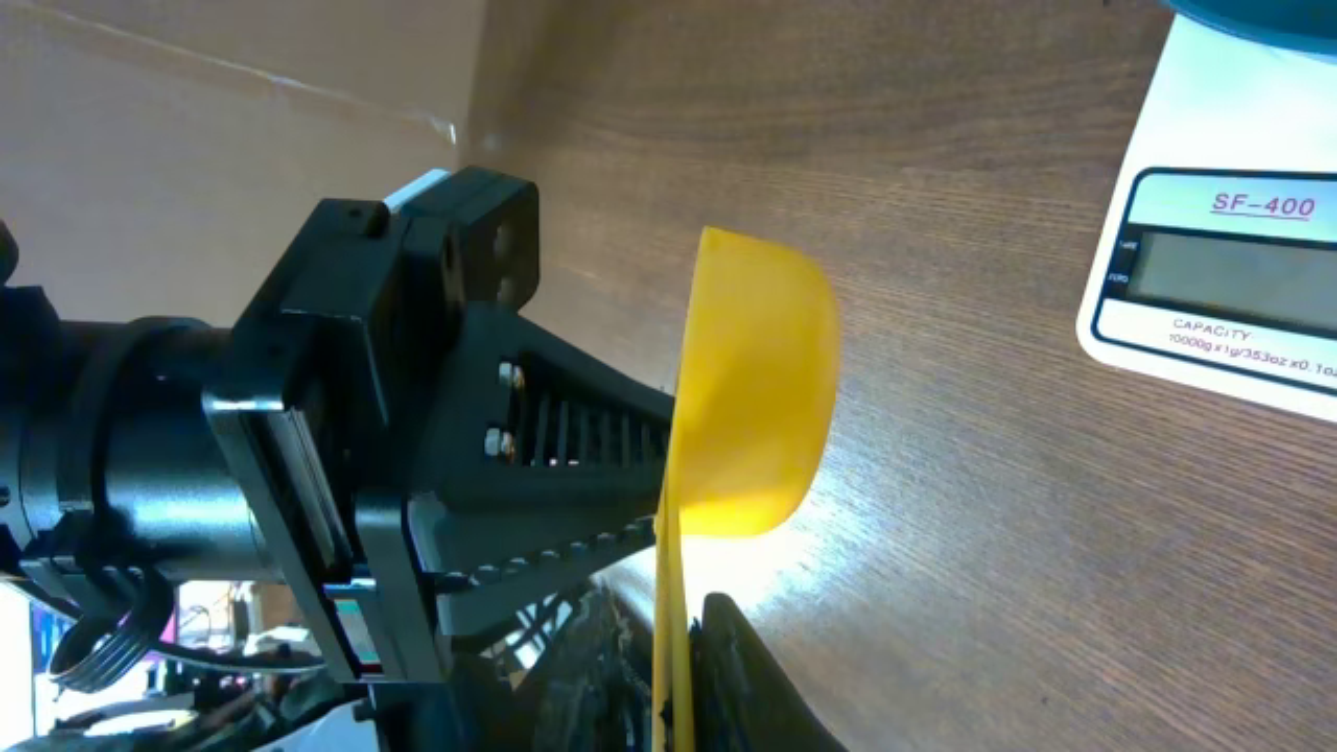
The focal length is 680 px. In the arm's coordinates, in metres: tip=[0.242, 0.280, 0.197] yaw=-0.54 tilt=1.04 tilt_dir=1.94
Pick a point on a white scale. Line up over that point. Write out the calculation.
White scale: at (1208, 301)
Going straight down, the gripper lands at: (1180, 533)
Offset right in the picture ≈ 0.017 m
Offset up in the picture ≈ 0.071 m
Picture right, in the arm's axes = (cos(yaw), sin(yaw)) = (cos(-0.54), sin(-0.54)) = (0.858, -0.514)
Picture up, in the arm's axes = (-sin(yaw), cos(yaw)) = (0.514, 0.858)
Move = offset right * picture right + offset up * picture up = 0.017 * (0.858, -0.514) + 0.071 * (0.514, 0.858) = (0.051, 0.052) m
New position = tip + move = (0.242, 0.280) + (0.051, 0.052) = (0.293, 0.332) m
Distance to move = sqrt(0.051^2 + 0.052^2) = 0.073 m
Already lined up (within 0.02 m)? 0.073 >= 0.02, so no
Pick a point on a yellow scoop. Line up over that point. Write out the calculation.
Yellow scoop: at (759, 374)
Going straight down, the gripper lands at: (1180, 533)
Offset right in the picture ≈ -0.011 m
Offset up in the picture ≈ 0.039 m
Picture right, in the arm's axes = (cos(yaw), sin(yaw)) = (cos(-0.54), sin(-0.54)) = (0.858, -0.514)
Picture up, in the arm's axes = (-sin(yaw), cos(yaw)) = (0.514, 0.858)
Move = offset right * picture right + offset up * picture up = -0.011 * (0.858, -0.514) + 0.039 * (0.514, 0.858) = (0.011, 0.039) m
New position = tip + move = (0.242, 0.280) + (0.011, 0.039) = (0.253, 0.319) m
Distance to move = sqrt(0.011^2 + 0.039^2) = 0.041 m
Already lined up (within 0.02 m)? 0.041 >= 0.02, so no
